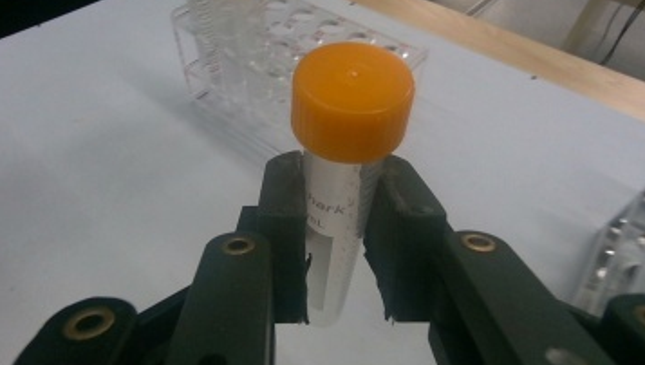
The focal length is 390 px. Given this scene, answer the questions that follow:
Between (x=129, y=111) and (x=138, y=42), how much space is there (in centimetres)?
9.9

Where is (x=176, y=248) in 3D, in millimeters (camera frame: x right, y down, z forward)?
(-88, 40, 230)

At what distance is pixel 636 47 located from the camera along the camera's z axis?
1691 millimetres

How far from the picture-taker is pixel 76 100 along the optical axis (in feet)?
1.01

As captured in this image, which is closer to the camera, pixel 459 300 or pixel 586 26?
pixel 459 300

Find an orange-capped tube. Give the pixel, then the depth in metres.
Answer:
[344, 179], 0.073 metres

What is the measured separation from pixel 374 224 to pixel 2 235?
0.816 feet

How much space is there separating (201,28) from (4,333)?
0.21 meters

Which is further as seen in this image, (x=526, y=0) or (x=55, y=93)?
(x=526, y=0)

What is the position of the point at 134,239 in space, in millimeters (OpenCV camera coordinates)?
(-114, 35, 232)

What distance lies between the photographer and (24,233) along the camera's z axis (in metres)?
0.23

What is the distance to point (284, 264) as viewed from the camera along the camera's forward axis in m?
0.08

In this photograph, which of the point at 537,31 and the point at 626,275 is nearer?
the point at 626,275

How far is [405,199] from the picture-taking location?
7.9 centimetres

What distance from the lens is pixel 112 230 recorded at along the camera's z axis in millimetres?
235

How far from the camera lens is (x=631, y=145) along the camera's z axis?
310mm

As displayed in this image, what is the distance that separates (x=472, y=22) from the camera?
1.494ft

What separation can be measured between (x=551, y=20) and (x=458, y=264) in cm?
221.1
